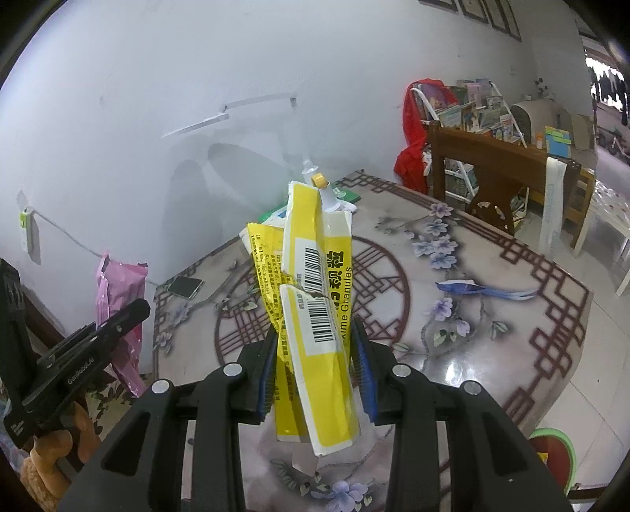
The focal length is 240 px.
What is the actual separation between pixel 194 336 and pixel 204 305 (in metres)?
0.104

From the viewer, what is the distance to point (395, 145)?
944mm

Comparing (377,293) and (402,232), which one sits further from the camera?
(402,232)

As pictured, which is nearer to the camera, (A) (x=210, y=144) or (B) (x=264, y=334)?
(B) (x=264, y=334)

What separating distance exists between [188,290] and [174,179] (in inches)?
14.00

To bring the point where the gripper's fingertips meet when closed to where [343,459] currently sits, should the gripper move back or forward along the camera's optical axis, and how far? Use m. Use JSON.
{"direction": "forward", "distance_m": 0.122}

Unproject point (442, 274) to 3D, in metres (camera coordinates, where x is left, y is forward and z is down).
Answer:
(-0.248, 0.425, 0.017)

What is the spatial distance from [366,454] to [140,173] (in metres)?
0.880

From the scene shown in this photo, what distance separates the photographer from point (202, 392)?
64 millimetres

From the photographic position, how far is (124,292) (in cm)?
15.3

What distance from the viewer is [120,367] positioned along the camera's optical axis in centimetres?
14.3

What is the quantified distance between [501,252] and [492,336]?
20.8 cm

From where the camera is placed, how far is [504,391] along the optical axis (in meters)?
0.230

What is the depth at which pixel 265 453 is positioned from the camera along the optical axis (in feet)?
0.929

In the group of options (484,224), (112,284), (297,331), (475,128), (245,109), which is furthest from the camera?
(475,128)

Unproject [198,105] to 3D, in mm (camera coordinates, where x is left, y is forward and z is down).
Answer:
(355, 555, -488)

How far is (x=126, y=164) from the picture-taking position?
53.3 cm

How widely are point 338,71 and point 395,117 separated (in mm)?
334

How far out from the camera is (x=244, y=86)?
585mm

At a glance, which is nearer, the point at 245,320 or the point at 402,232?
the point at 245,320

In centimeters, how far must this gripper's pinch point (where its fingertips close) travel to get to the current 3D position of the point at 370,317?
30.8

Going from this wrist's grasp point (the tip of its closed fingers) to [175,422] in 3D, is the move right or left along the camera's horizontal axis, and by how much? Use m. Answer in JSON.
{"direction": "left", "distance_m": 0.046}

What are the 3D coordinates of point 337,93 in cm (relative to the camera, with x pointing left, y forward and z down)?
(-8.2, 72.3, -62.9)

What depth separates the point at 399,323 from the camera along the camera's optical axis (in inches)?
15.23

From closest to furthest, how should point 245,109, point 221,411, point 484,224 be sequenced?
point 221,411
point 484,224
point 245,109

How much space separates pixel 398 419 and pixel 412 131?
3.728 ft

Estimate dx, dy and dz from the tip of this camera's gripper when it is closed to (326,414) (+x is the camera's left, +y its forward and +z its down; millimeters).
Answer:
(-3, -50, 20)
